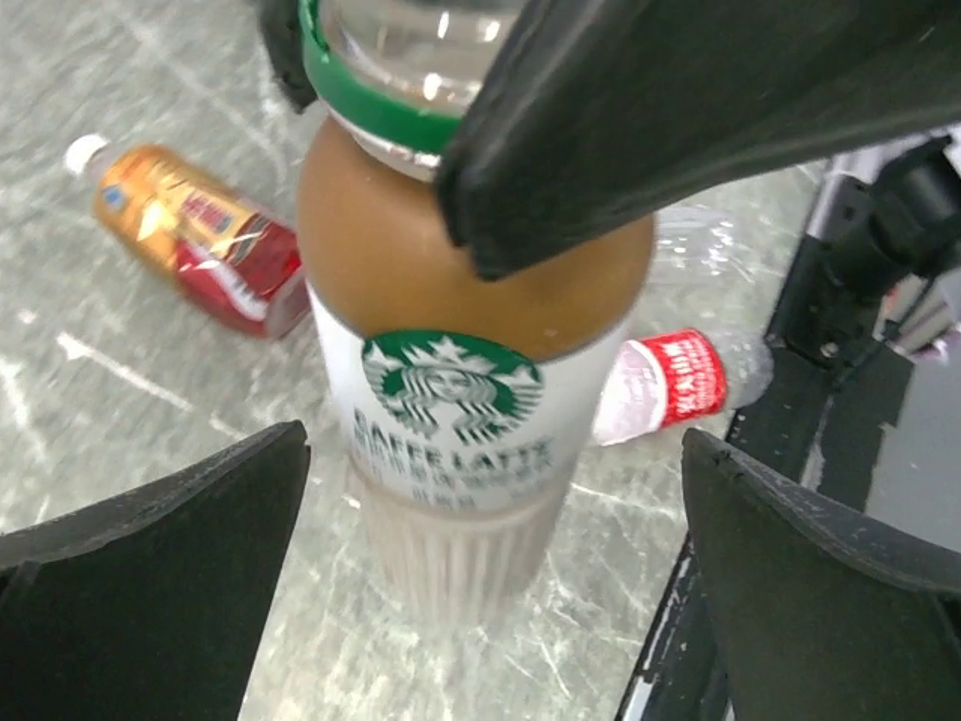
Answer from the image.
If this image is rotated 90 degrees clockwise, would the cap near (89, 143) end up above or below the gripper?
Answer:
above
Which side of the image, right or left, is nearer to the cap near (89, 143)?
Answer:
left
